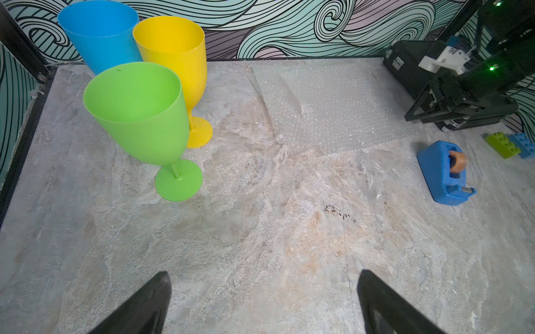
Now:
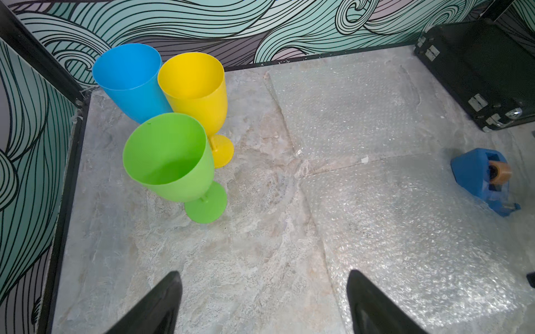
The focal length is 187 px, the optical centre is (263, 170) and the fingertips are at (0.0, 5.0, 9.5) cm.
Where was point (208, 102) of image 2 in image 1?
[186, 61]
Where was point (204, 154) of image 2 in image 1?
[178, 100]
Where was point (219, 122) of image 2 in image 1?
[198, 88]
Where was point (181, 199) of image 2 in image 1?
[149, 157]
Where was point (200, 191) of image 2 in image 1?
[171, 152]
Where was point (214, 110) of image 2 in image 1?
[192, 75]
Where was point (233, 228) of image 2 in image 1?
[208, 207]
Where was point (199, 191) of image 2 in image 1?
[170, 152]
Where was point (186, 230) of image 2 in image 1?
[155, 208]
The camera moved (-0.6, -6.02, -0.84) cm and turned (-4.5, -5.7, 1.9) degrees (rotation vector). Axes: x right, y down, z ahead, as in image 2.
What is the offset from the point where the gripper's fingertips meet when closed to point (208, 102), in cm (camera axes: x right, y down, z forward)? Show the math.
In image 1: (186, 61)
Lens distortion: small
Corrected for the turn = (186, 61) rotated by (4.5, 5.7, -1.9) degrees = (200, 47)
Parallax in y = 47 - 102 = -55 px
Pixels from centre = 47 - 170 = -123 px
Depth = (focal length * move down - pixels from centre * move ahead) / parallax = (187 * (-6.02) - (-123) * (-0.84)) / (-55) = (-1125.74 - 103.32) / (-55) = -1229.06 / (-55) = 22.3 cm
Right of the camera ≈ -6.6 cm
Down from the camera ≈ -7.6 cm
Offset = (right, down, depth) - fingertips = (-6.6, -7.6, 22.3) - (0.0, 5.0, 9.5) = (-6.6, -12.6, 12.8) cm
Between the fingers? no
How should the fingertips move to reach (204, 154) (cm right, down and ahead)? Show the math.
In image 1: (178, 100)
Lens distortion: small
Corrected for the turn = (178, 100) rotated by (4.5, 5.7, -1.9) degrees = (195, 89)
Parallax in y = 89 - 154 = -65 px
Pixels from centre = 89 - 170 = -81 px
Depth = (focal length * move down - pixels from centre * move ahead) / parallax = (187 * (-6.02) - (-81) * (-0.84)) / (-65) = (-1125.74 - 68.04) / (-65) = -1193.78 / (-65) = 18.4 cm
Right of the camera ≈ -5.9 cm
Down from the camera ≈ -1.4 cm
Offset = (right, down, depth) - fingertips = (-5.9, -1.4, 18.4) - (0.0, 5.0, 9.5) = (-5.9, -6.4, 8.9) cm
Between the fingers? no
